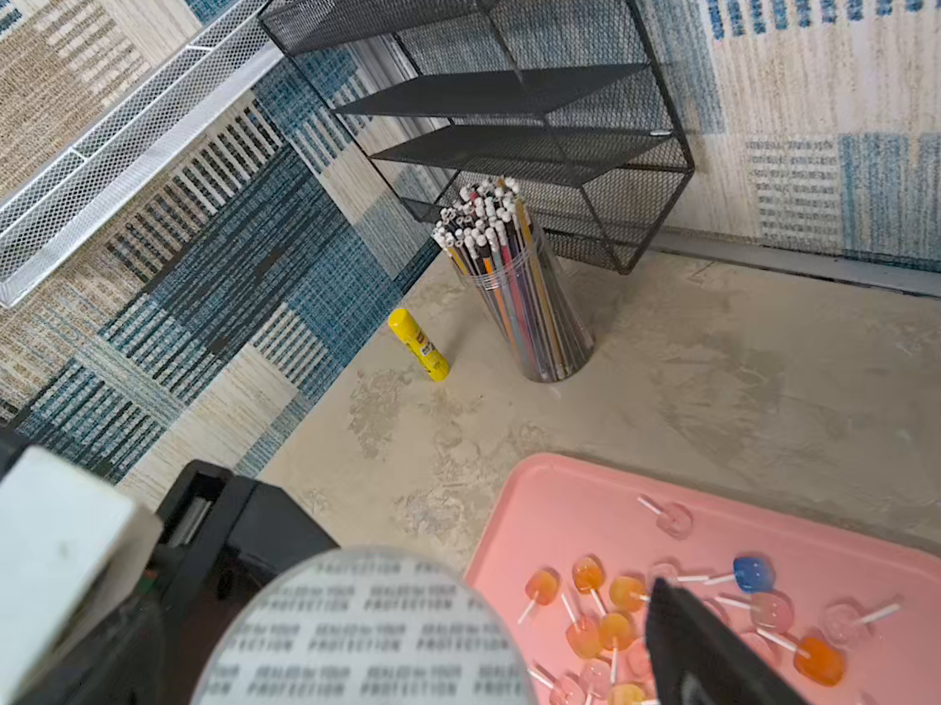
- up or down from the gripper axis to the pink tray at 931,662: Down.
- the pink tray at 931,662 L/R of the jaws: Right.
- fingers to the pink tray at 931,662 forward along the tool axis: 5 inches.
